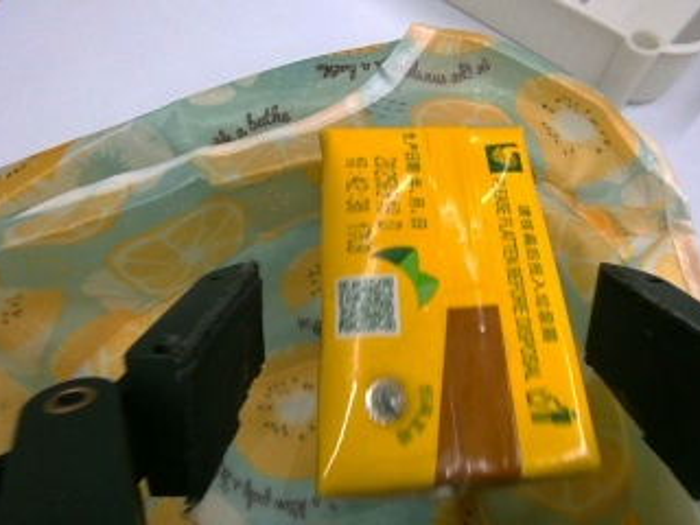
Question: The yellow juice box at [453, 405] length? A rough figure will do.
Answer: 61 mm.

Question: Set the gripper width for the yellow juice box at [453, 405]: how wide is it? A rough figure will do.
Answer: 37 mm.

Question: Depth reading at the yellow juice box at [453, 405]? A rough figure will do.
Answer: 68 mm.

